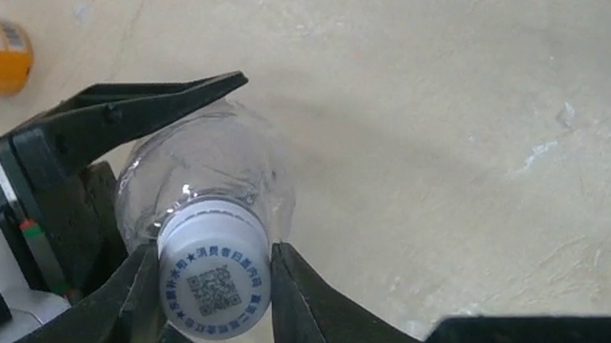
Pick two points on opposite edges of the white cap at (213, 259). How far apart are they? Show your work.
Physical span ≈ 3.4 cm
Edges: (212, 198), (216, 338)
Apparent span = √((216 - 212)² + (338 - 198)²) = 140 px
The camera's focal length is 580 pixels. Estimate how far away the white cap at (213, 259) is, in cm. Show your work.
Depth = focal length · physical span / apparent span = 580 · 3.4 / 140 = 14.1 cm
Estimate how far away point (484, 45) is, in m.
0.329
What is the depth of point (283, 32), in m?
0.381
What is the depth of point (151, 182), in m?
0.198
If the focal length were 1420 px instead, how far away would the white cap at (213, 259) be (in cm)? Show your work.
Depth = focal length · physical span / apparent span = 1420 · 3.4 / 140 = 34.5 cm
